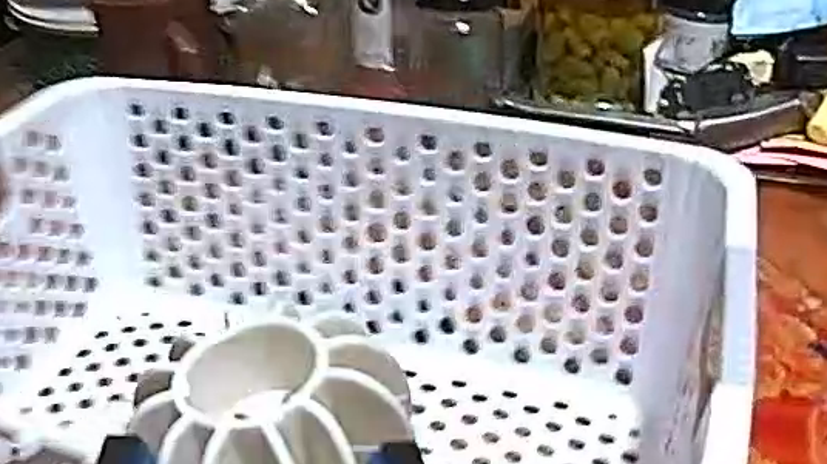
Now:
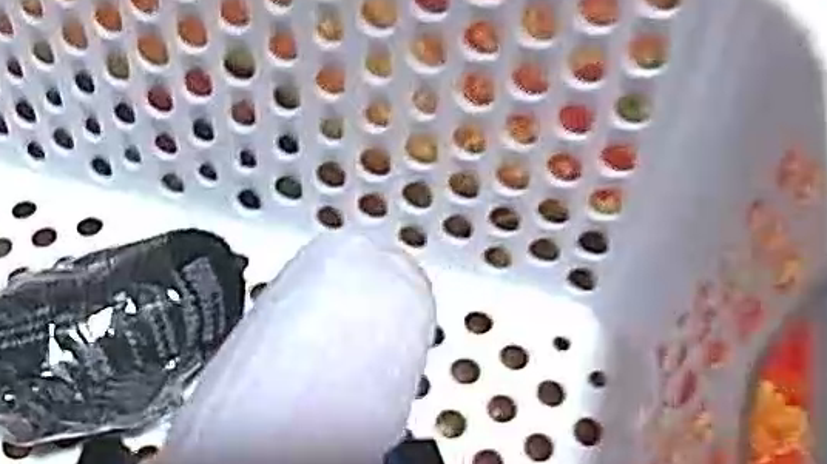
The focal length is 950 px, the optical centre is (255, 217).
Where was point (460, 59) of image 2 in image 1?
[551, 229]
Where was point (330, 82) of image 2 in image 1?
[478, 251]
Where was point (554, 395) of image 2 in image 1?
[608, 441]
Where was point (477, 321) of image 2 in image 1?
[560, 405]
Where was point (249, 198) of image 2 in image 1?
[421, 335]
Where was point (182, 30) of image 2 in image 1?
[395, 218]
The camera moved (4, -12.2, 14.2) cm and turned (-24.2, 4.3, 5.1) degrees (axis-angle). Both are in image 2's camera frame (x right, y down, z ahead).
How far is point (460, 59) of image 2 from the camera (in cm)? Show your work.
In image 1: (551, 229)
Lens distortion: too large to triangulate
Estimated depth ≈ 20.0 cm
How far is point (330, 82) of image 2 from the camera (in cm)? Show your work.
In image 1: (478, 251)
Lens distortion: small
Corrected for the turn = (478, 251) rotated by (24.2, -4.3, -5.1) degrees = (402, -186)
Shift in y = -186 − 82 = -268 px
Pixels from centre = -186 − 217 = -403 px
Depth = (focal length × move down − pixels from centre × move ahead) ÷ shift = (950 × (-12.2) − (-403) × 14.2) ÷ (-268) = (-11590 − (-5722.6)) ÷ (-268) = -5867.4 ÷ (-268) = 21.9 cm
